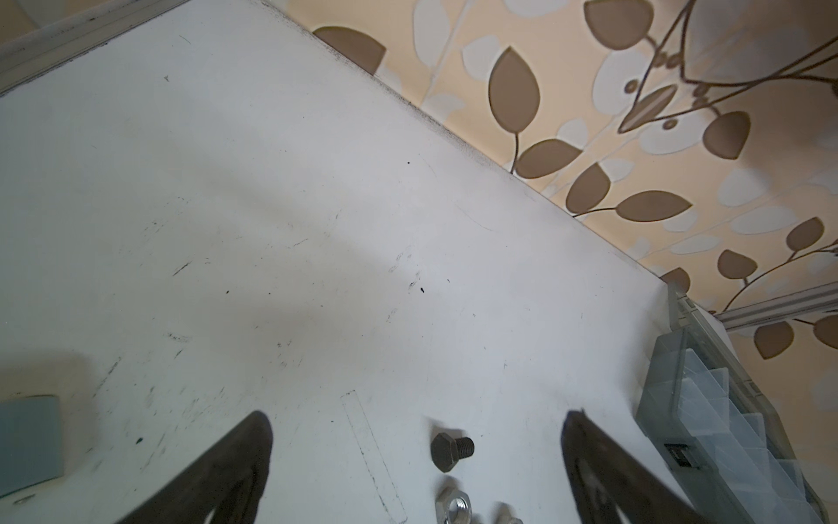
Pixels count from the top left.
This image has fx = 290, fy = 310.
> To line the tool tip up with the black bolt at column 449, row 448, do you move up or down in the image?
Down.
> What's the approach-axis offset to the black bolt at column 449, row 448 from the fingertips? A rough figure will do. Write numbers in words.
Eight centimetres.
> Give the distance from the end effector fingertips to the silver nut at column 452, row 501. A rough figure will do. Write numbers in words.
Seventeen centimetres.
